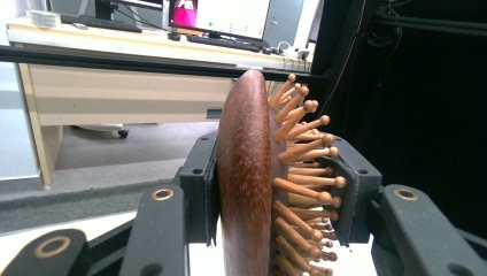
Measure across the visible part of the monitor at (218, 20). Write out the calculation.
True size ≈ 61.2 cm
Opposite edges: (168, 20), (265, 20)
Size in the image = 265 - 168 = 97 px
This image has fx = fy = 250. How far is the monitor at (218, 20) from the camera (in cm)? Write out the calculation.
Distance from the camera = focal length · true size / size in the image = 250 · 61.2 / 97 = 157.7 cm
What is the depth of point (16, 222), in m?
1.019
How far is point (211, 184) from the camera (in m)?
0.084
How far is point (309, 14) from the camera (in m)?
4.083
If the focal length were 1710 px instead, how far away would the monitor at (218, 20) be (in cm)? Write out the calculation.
Distance from the camera = focal length · true size / size in the image = 1710 · 61.2 / 97 = 1078.9 cm
